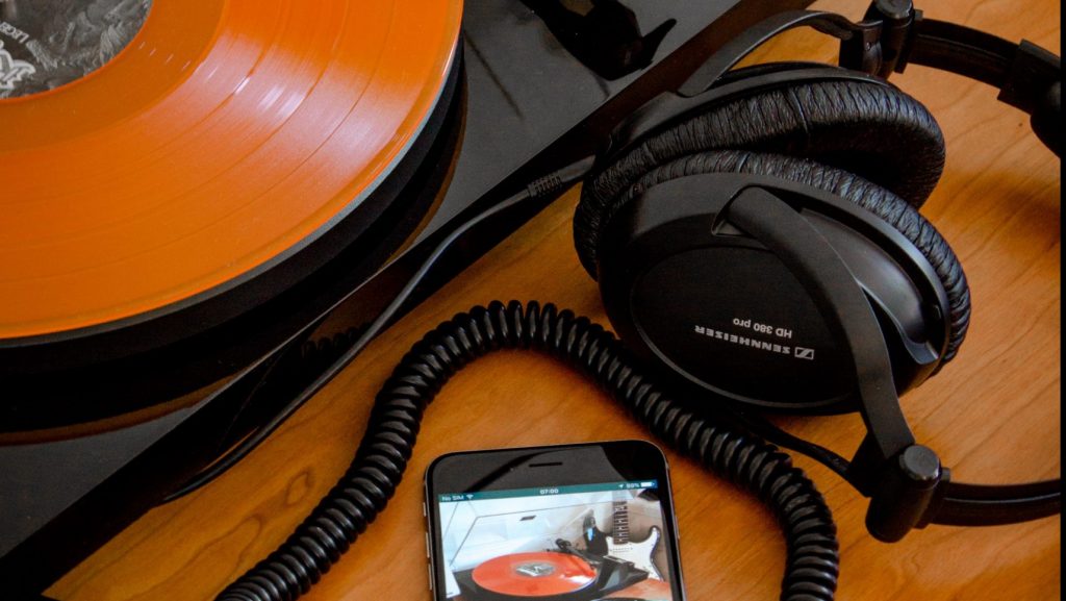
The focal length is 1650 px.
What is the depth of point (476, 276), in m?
0.53
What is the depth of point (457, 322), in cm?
51.1
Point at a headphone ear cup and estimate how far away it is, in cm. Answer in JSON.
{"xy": [794, 131], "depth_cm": 45.7}
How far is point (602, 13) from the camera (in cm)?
50.8
